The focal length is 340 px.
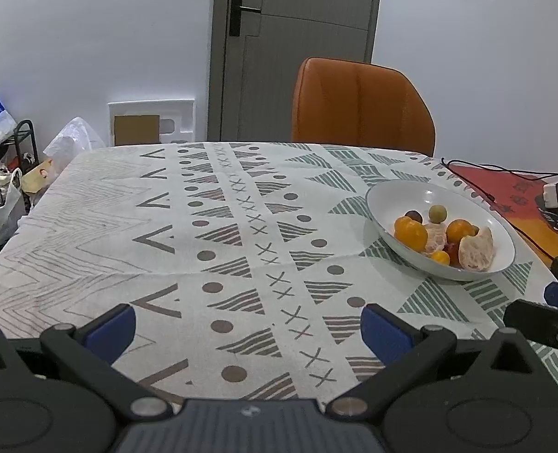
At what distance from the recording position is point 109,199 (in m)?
0.405

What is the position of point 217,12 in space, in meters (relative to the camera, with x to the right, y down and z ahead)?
(-0.285, -1.063, 1.437)

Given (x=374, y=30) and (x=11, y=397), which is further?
(x=374, y=30)

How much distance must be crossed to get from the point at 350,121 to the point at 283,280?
0.713 meters

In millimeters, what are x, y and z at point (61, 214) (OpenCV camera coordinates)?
(-267, -14, 360)

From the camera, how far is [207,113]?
67.49 inches

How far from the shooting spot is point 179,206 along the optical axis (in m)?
0.403

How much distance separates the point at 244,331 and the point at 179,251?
0.381 ft

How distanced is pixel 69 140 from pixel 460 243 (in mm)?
1645

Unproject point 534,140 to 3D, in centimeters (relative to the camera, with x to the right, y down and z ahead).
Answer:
(81.8, -26.8, 83.6)

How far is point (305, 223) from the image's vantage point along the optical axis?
407 millimetres

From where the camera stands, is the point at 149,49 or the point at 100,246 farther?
the point at 149,49

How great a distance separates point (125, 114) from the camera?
1568mm

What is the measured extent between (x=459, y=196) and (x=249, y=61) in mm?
1475

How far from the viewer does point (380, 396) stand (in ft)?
0.215

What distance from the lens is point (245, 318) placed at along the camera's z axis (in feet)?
0.906

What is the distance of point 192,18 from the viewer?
142.9 centimetres

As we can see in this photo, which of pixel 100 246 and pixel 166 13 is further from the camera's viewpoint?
pixel 166 13

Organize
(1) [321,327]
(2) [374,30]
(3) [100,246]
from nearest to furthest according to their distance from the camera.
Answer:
(1) [321,327], (3) [100,246], (2) [374,30]

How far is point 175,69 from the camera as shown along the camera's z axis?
1549 millimetres

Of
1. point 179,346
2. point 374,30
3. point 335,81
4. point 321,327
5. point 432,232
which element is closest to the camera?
point 179,346

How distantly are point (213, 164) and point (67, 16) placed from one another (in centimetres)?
150.3

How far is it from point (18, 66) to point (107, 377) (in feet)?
6.513
